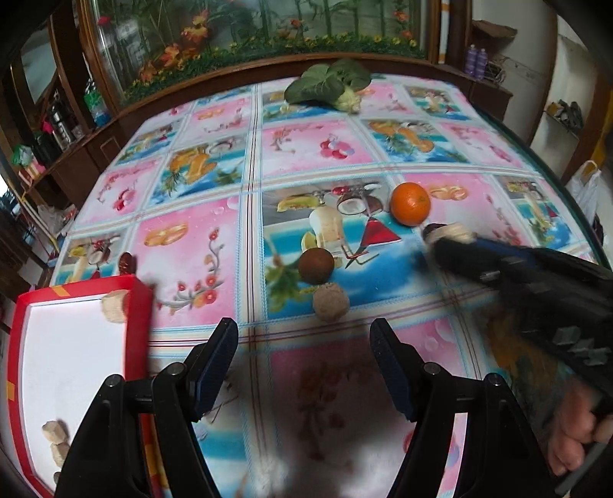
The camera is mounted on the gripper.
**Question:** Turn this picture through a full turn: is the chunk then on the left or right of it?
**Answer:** right

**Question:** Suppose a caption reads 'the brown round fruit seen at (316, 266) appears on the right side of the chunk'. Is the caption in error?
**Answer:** yes

